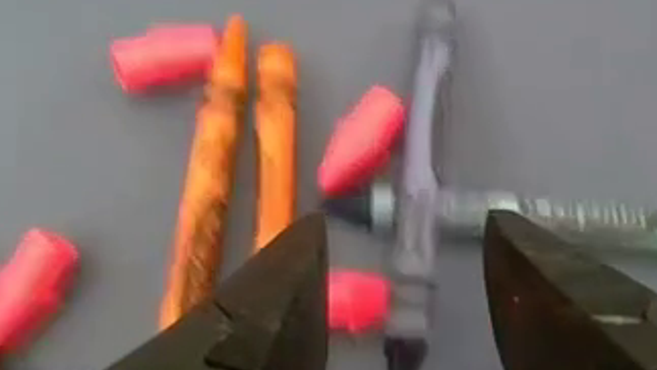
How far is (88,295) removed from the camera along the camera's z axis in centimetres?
14.2

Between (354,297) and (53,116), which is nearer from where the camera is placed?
(354,297)

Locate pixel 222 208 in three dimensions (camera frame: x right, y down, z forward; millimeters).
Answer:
(-23, 5, 142)

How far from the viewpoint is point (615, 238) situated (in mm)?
136

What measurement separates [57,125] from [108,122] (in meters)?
0.012

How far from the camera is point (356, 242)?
0.143 meters

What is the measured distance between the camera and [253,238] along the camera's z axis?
144 mm

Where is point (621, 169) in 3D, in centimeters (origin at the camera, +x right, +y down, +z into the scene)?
(6.5, -0.3, 14.5)

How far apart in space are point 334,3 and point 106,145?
0.210 feet

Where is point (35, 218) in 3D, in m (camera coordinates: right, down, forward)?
(-0.065, 0.007, 0.148)

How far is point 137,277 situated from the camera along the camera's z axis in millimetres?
143

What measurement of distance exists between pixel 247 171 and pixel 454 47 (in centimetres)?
5.6

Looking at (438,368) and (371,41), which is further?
(371,41)

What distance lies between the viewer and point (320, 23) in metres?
0.160

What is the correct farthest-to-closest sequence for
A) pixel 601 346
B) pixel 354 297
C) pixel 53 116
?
pixel 53 116
pixel 354 297
pixel 601 346

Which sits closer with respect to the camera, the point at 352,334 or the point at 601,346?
the point at 601,346

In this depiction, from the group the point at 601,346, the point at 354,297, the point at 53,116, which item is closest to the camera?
the point at 601,346

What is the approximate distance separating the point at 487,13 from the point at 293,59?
0.049 meters

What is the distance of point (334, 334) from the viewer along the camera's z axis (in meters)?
0.137

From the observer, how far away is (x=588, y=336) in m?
0.068

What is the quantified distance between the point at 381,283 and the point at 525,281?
0.170 ft

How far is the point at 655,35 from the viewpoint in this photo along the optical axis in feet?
0.508

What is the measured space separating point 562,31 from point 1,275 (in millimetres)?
139
